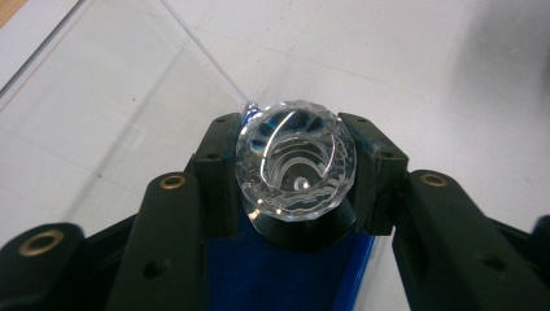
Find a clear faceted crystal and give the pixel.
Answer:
[295, 161]

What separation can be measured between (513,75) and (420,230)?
155 mm

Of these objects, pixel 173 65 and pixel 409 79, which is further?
pixel 173 65

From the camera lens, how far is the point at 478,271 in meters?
0.05

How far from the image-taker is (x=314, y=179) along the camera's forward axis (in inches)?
3.95

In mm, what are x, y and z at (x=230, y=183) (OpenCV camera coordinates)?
(-13, 9, 85)

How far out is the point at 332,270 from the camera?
12.3 cm

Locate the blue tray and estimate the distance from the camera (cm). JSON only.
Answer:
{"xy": [273, 272], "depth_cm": 12.5}

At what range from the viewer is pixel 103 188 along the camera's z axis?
0.16m

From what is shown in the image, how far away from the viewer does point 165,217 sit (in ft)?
0.21

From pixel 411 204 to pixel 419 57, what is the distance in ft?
0.44

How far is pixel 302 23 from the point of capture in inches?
7.56

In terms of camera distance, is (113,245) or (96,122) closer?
(113,245)

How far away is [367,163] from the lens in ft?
0.29

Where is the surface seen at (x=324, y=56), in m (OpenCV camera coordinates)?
(0.033, -0.064, 0.181)

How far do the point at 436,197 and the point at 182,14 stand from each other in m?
0.21

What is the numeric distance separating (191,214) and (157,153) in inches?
4.56

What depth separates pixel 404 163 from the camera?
81 mm
